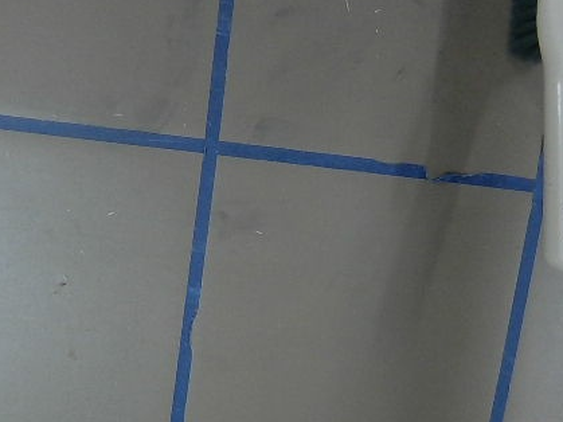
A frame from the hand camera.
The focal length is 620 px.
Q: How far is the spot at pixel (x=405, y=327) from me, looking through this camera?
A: Estimated at 18.4 in.
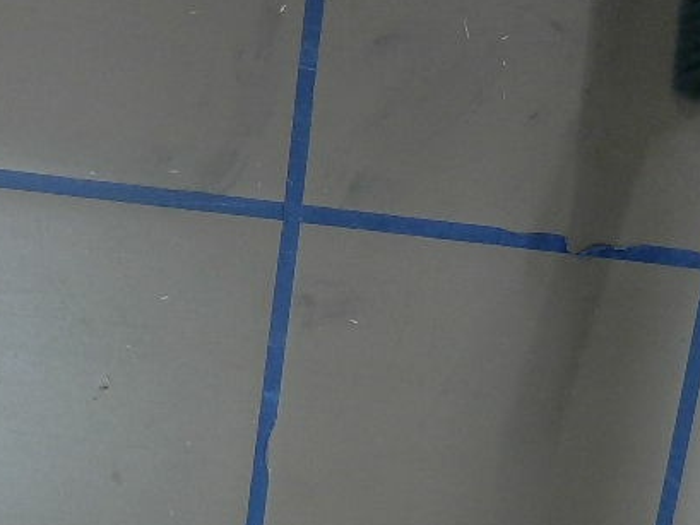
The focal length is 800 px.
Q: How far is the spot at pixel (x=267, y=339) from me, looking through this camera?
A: Estimated at 17.4 in.
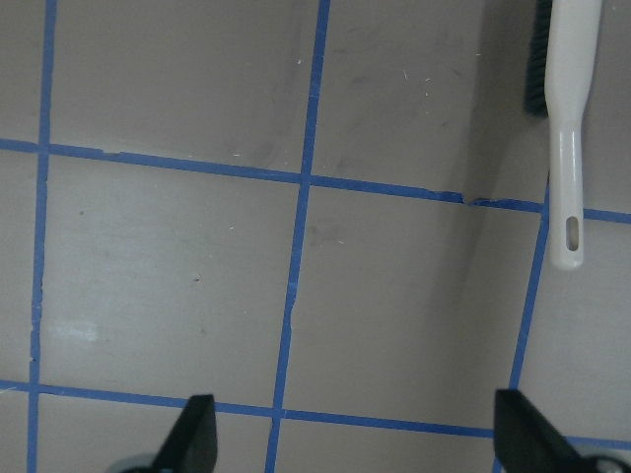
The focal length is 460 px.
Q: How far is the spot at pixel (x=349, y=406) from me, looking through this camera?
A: Estimated at 18.6 in.
